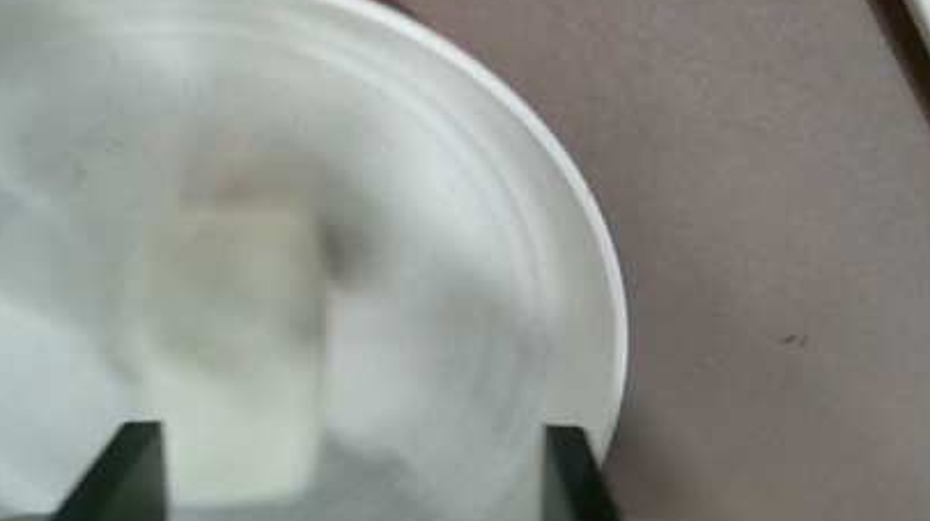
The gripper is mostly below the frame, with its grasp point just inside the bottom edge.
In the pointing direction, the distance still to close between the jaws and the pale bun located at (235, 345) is 2.3cm.
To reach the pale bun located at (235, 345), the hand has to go left.
